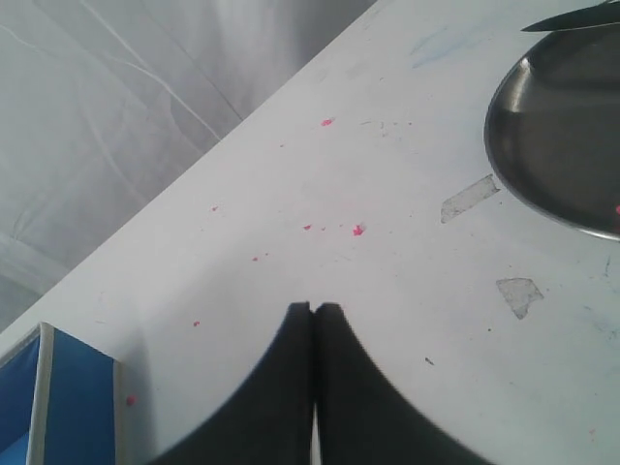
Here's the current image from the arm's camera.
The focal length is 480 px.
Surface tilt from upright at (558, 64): 84 degrees
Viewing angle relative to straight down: 50 degrees
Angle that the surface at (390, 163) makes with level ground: 0 degrees
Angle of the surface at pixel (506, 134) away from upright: 65 degrees
